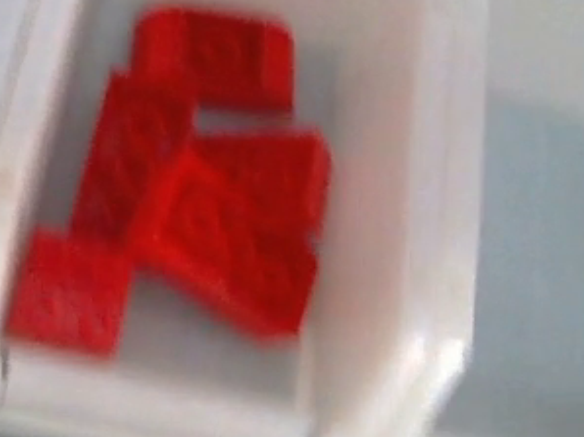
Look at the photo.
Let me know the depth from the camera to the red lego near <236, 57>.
27.5 centimetres
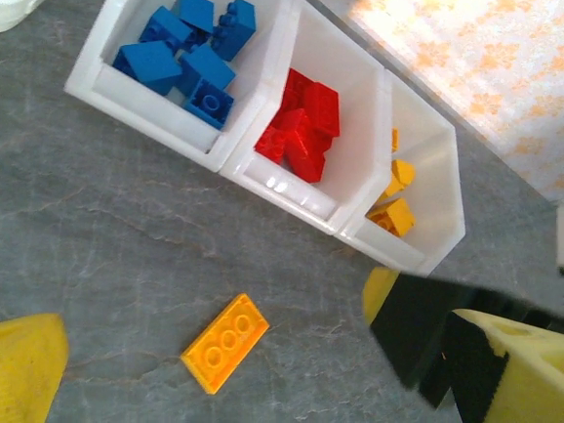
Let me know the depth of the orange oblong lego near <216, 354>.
26.1 centimetres
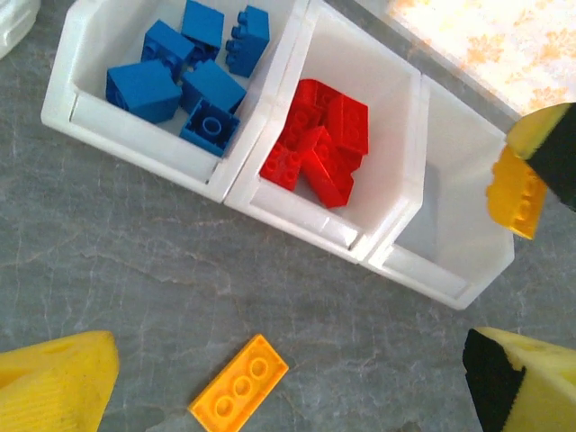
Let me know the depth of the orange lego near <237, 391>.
22.8 centimetres
